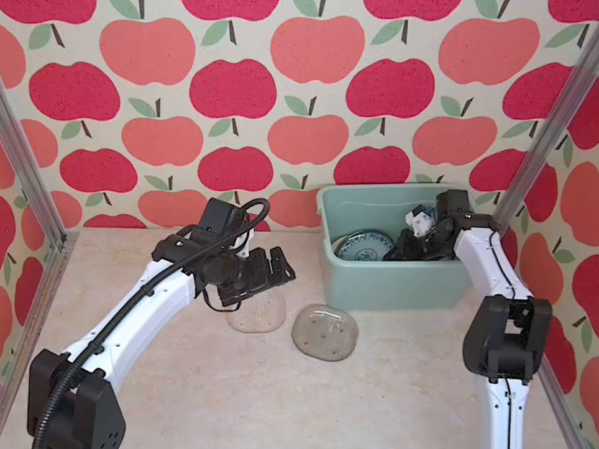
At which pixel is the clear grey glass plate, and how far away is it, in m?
(322, 331), 1.047 m
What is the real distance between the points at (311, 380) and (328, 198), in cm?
42.4
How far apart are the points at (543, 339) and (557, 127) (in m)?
0.579
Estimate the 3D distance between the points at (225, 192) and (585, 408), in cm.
92.5
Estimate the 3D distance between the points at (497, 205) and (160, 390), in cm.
97.3
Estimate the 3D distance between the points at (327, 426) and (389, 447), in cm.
12.3
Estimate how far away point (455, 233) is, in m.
0.824
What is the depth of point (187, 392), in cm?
95.3
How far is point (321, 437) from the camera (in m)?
0.889
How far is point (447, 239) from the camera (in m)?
0.845
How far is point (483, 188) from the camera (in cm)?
116.2
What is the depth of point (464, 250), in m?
0.792
